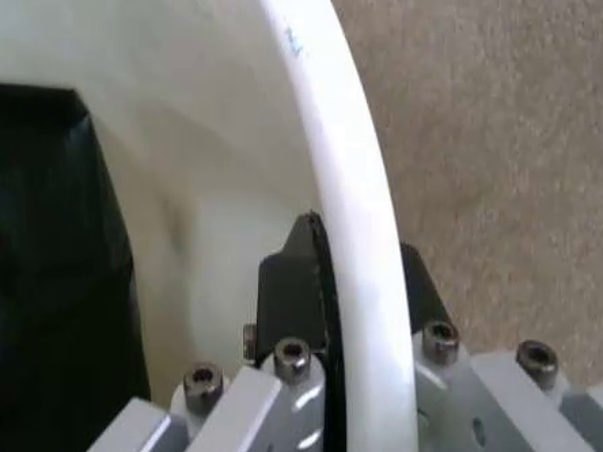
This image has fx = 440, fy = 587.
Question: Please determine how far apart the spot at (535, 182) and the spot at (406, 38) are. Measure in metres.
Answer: 0.14 metres

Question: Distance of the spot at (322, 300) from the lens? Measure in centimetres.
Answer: 10 centimetres

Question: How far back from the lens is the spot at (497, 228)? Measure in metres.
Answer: 0.37 metres

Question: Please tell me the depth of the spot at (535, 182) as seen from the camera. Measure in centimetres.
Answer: 36 centimetres

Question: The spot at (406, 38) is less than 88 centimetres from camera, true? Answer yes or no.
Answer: yes

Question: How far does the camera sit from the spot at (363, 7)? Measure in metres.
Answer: 0.41 metres

